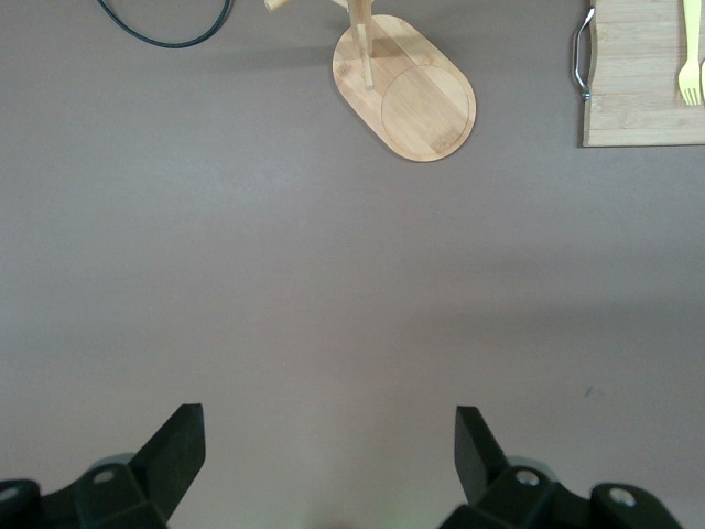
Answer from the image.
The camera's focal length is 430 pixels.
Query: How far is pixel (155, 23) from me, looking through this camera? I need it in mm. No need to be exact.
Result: 596 mm
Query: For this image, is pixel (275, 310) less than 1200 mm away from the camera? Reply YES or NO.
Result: YES
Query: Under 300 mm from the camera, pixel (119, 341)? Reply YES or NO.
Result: NO
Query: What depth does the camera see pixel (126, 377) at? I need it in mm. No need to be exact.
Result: 668 mm
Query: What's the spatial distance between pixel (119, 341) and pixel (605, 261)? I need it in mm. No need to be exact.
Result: 739 mm
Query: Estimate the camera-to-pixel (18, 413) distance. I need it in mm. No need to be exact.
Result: 684 mm
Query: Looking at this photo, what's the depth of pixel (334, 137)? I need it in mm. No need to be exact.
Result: 605 mm
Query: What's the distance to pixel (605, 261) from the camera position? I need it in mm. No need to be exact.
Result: 611 mm
